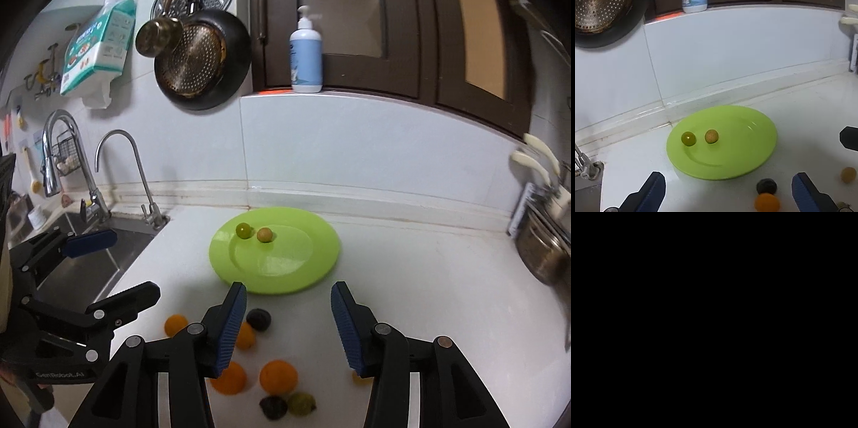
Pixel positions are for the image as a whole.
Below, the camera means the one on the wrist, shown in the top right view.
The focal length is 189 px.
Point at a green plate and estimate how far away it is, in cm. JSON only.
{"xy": [746, 159], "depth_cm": 32.6}
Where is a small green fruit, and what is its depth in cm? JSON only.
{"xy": [688, 137], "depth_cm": 36.6}
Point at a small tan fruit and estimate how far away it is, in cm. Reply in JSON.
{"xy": [711, 136], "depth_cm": 37.0}
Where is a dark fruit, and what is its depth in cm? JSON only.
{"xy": [766, 186], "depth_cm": 25.8}
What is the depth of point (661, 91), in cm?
42.4
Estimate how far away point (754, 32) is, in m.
0.44
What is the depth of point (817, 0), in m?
0.52
